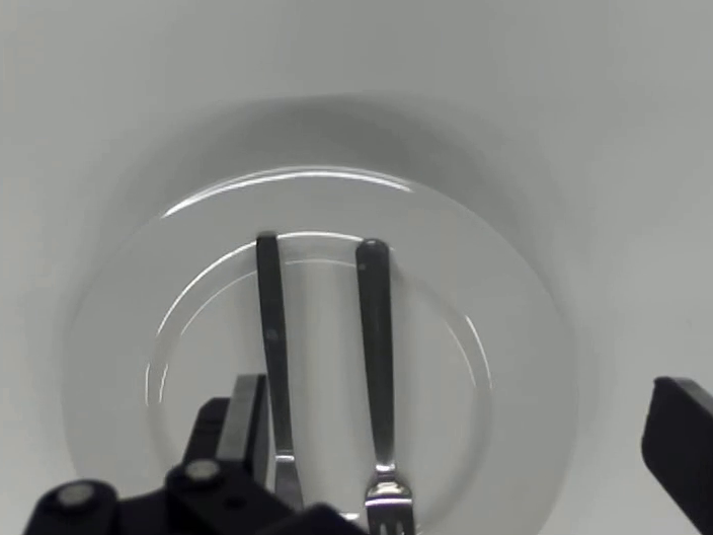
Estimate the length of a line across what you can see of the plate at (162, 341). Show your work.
Real size ~ 24.6 cm
Edge pixels: (84, 298), (573, 401)
Size in the image = sqrt((573 - 84)**2 + (401 - 298)**2) = 500 px
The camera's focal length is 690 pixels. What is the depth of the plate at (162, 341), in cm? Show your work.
Depth = focal length * real size / size in the image = 690 * 24.6 / 500 = 33.9 cm
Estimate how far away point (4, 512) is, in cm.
39.1
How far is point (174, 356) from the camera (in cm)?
35.7
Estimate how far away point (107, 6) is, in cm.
32.4
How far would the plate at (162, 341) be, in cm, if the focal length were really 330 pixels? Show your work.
Depth = focal length * real size / size in the image = 330 * 24.6 / 500 = 16.2 cm
